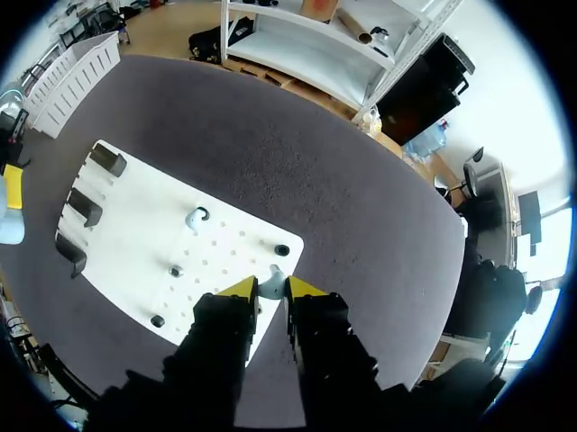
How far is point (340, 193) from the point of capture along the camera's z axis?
213mm

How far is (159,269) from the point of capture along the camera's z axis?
152 mm

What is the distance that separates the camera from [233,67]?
1.097m

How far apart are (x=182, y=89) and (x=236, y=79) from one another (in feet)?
0.261

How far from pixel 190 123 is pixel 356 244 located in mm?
242

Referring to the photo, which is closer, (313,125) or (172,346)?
(172,346)

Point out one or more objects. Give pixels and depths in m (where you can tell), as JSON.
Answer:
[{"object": "board", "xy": [127, 243], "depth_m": 0.148}, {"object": "small pale earbud", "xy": [272, 280]}]

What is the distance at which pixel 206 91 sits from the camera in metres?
0.211

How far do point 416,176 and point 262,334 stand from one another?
0.321 m

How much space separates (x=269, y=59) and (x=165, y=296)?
145.6 cm

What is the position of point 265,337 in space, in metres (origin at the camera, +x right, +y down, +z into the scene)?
(-0.012, 0.130, 0.164)

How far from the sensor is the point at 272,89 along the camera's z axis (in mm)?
231

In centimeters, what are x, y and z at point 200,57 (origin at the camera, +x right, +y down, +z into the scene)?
(-61.1, -122.0, 105.6)

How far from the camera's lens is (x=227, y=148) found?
0.649ft

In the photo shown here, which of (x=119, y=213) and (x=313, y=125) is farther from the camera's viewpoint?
(x=313, y=125)

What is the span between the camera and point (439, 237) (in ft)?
0.794

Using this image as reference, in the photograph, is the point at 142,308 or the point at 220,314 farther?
the point at 142,308

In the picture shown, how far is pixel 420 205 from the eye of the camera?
0.242m
